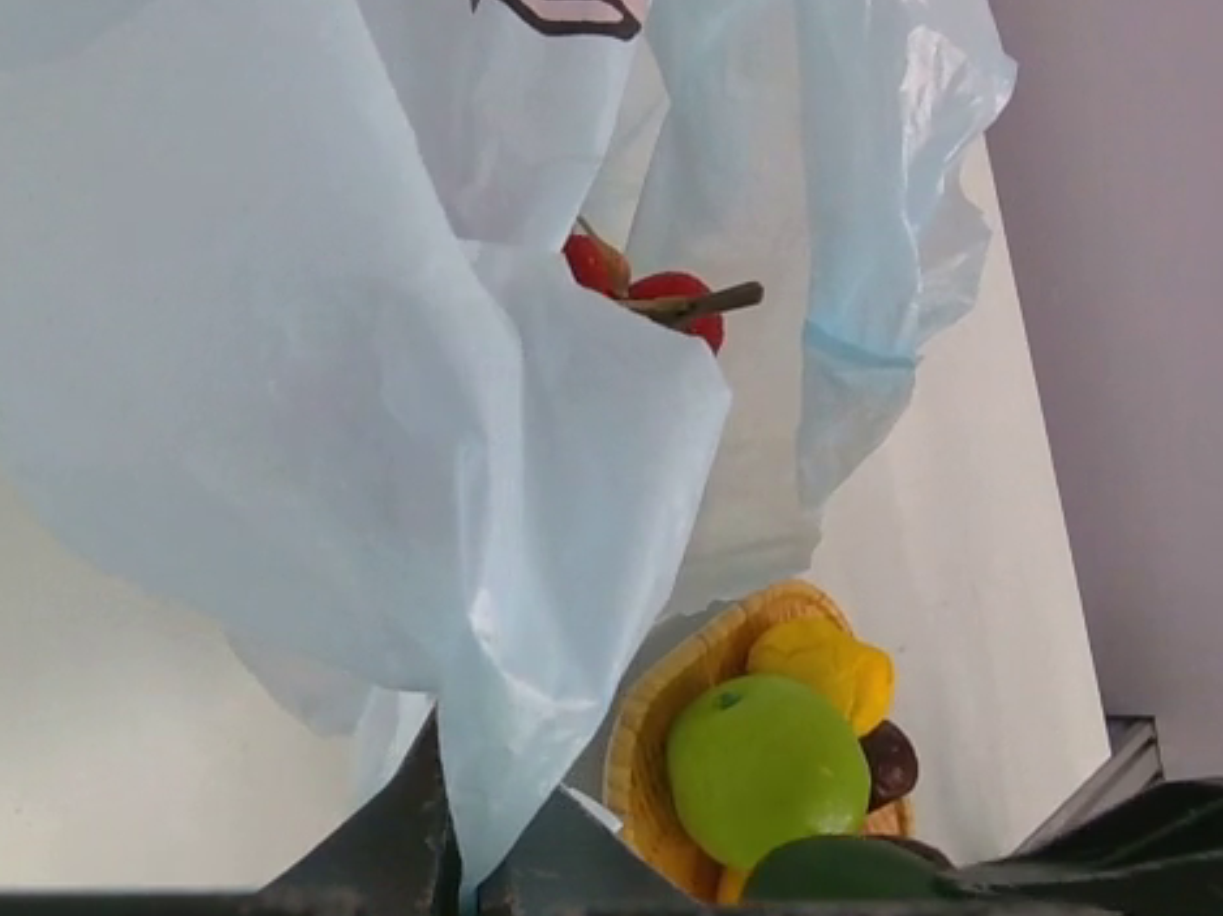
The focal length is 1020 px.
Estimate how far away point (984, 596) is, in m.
0.668
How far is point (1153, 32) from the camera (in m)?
0.713
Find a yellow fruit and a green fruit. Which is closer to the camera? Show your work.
Yellow fruit: pixel (817, 653), depth ≈ 44.9 cm
Green fruit: pixel (770, 771), depth ≈ 39.7 cm
Compare the depths: 39.7 < 44.9
Closer: green fruit
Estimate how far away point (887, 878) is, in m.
0.292
